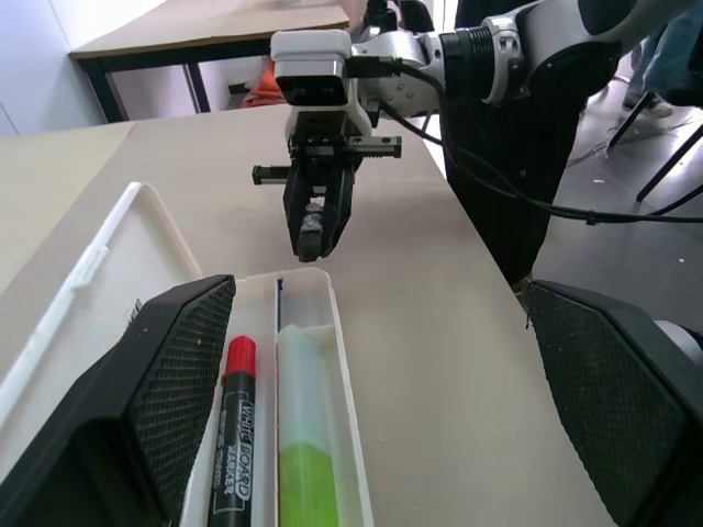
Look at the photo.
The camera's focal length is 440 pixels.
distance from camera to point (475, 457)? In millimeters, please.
223 mm
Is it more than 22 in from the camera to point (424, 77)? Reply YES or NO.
NO
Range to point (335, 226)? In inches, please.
11.3 in
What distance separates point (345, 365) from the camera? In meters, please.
0.258 m
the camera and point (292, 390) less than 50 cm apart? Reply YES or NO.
YES
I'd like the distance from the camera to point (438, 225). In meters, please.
0.397 m
